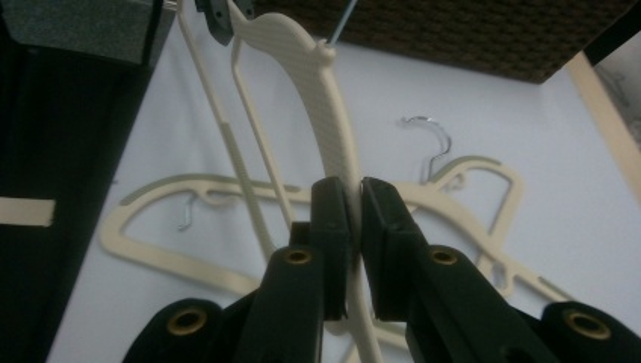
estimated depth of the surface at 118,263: 19.8 cm
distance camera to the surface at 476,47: 36.6 cm
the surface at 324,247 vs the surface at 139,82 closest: the surface at 324,247
